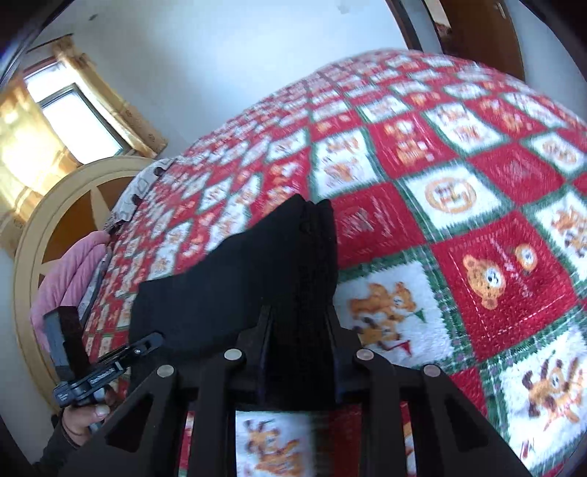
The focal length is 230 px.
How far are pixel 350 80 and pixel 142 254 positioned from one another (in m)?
0.74

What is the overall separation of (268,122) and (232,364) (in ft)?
2.13

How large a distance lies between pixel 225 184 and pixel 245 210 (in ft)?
0.51

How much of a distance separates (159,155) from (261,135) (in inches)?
58.61

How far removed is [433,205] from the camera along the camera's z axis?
165 mm

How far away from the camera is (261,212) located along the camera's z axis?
29.5 cm

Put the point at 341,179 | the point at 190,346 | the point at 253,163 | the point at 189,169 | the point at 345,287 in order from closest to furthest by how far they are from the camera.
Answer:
1. the point at 345,287
2. the point at 190,346
3. the point at 341,179
4. the point at 253,163
5. the point at 189,169

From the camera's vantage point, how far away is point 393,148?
239 millimetres

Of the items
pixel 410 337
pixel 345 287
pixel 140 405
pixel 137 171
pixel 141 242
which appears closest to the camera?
pixel 140 405

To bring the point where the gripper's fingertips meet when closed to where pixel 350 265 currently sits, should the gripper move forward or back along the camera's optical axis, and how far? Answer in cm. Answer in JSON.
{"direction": "forward", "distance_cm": 4.5}

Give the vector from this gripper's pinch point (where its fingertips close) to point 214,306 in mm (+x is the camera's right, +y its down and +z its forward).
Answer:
(-80, 16, 77)

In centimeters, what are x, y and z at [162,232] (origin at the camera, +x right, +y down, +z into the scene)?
(-32.2, -4.7, 47.8)

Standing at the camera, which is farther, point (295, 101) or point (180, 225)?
point (295, 101)

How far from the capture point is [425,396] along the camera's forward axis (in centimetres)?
5.3

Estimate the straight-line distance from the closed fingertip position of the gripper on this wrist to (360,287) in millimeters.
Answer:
56

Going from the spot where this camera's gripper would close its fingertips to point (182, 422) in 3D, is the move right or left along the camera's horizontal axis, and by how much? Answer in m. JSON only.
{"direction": "left", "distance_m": 0.040}

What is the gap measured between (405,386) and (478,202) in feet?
0.54

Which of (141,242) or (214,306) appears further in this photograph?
(141,242)

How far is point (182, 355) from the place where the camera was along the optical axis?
200mm

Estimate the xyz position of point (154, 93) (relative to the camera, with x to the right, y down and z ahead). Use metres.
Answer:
(-1.347, -1.518, 1.427)

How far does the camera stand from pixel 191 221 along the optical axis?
16.37 inches

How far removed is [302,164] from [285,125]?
0.23 meters

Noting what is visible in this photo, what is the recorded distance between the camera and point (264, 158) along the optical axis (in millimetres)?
394

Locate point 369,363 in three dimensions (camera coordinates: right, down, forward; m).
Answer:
(0.026, 0.039, 0.070)

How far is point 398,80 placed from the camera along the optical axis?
0.36 m

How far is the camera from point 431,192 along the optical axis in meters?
0.17

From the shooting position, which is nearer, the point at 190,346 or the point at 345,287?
the point at 345,287
